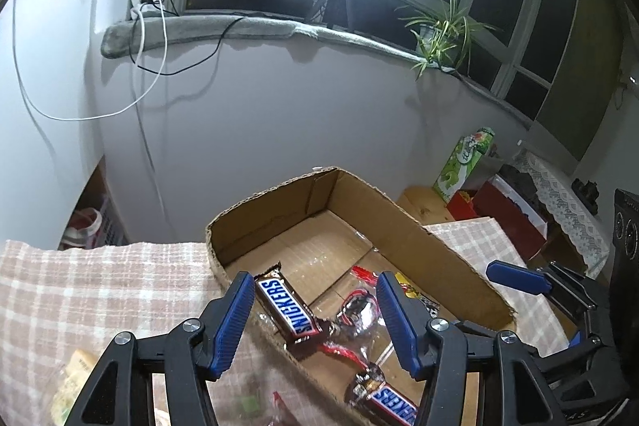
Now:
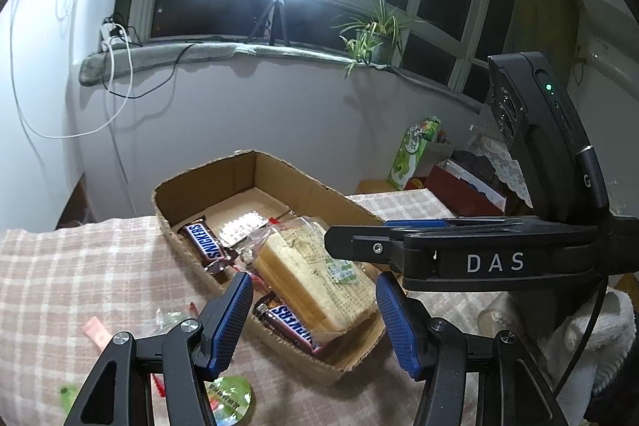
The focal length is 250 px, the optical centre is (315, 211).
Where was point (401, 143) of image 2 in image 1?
[452, 151]
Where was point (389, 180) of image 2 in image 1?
[434, 187]
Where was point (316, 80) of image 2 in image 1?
[380, 75]
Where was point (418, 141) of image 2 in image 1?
[472, 152]
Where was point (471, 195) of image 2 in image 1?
[516, 216]
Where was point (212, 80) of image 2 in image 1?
[263, 62]
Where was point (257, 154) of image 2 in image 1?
[339, 173]
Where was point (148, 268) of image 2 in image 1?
hidden
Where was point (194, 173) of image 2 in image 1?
[262, 199]
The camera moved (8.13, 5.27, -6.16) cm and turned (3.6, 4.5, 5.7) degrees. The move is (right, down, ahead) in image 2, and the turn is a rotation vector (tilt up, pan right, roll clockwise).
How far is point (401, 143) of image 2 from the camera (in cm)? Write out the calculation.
Match in image 1: (452, 151)
Lens distortion: too large to triangulate
Depth by eye ≈ 89.8 cm
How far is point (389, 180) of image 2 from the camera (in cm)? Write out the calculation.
Match in image 1: (434, 187)
Lens distortion: too large to triangulate
Depth by eye ≈ 98.9 cm
